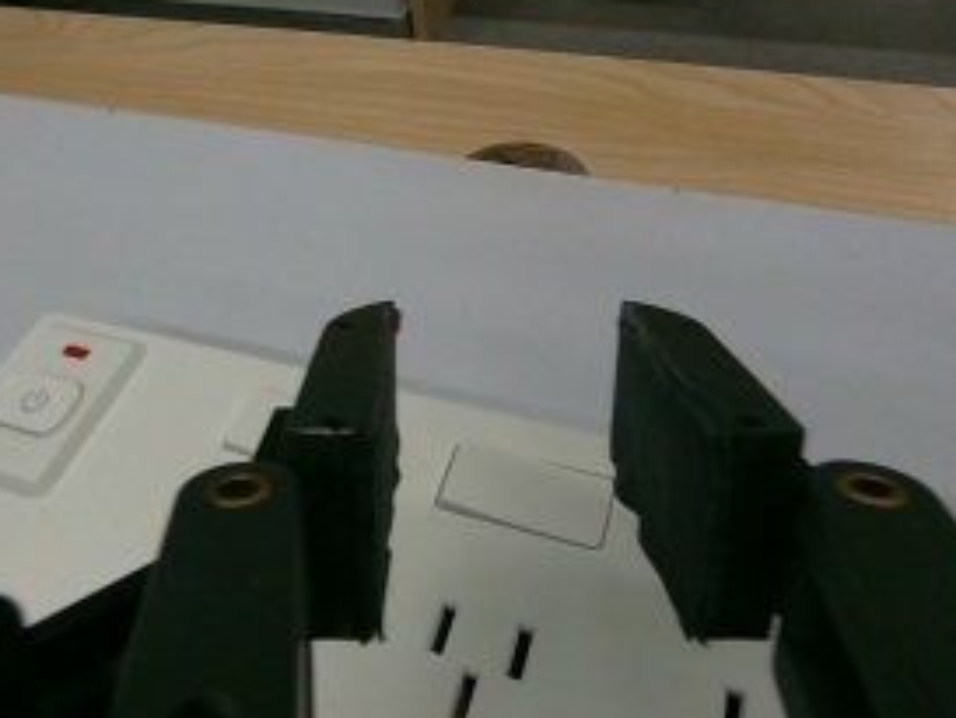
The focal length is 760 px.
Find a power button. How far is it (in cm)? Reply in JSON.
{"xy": [36, 401], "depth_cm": 15.9}
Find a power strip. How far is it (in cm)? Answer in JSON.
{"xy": [537, 646], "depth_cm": 11.8}
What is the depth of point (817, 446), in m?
0.164
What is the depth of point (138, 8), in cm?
152.6
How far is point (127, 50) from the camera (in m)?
0.354
